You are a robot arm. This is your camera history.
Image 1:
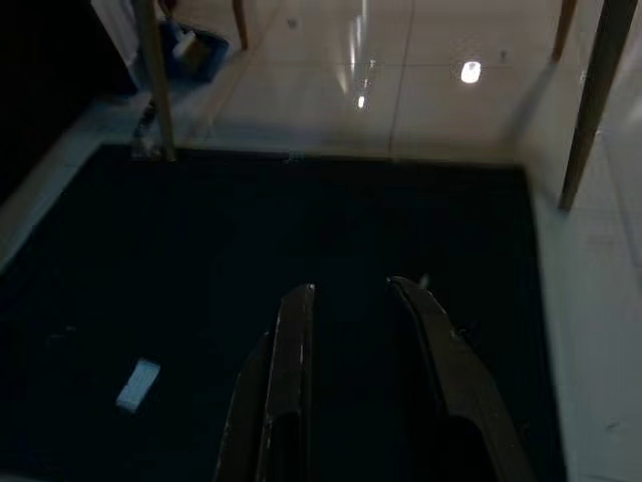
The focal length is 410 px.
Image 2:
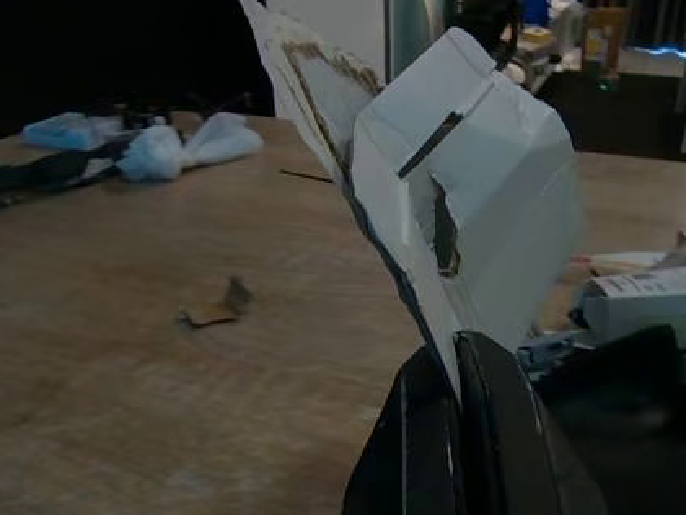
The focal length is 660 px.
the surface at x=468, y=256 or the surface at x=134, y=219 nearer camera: the surface at x=468, y=256
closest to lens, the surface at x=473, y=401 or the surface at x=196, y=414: the surface at x=473, y=401
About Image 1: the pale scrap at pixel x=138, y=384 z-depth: 84 cm
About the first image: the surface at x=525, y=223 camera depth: 94 cm
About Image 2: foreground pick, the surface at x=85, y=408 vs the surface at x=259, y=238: the surface at x=85, y=408
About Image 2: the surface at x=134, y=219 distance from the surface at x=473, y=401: 45 cm
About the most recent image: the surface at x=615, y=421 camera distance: 24 cm
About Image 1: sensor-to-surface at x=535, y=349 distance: 79 cm
